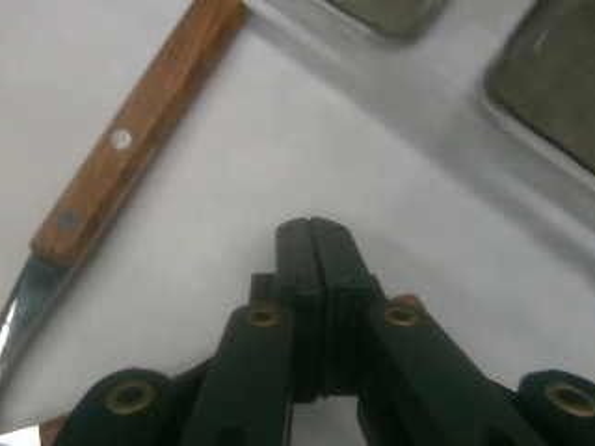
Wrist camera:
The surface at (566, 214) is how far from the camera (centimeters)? approx. 12 cm
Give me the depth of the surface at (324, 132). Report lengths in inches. approx. 5 in
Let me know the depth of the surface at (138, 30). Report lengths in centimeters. approx. 14 cm
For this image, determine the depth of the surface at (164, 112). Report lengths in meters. approx. 0.12 m
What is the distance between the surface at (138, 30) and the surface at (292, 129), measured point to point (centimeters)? approx. 7 cm
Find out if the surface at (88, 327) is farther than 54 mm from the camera yep
